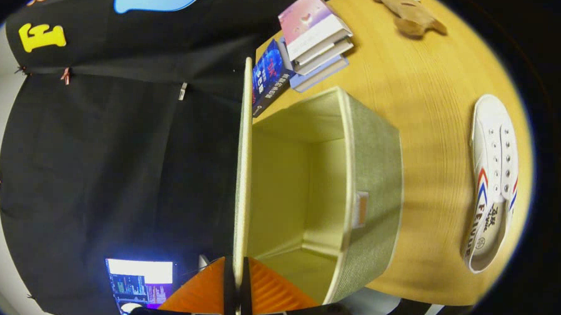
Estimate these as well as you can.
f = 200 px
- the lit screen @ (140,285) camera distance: 61.2 centimetres
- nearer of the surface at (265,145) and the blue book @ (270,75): the surface at (265,145)
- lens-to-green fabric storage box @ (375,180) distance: 21.9 centimetres
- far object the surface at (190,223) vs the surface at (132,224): the surface at (190,223)
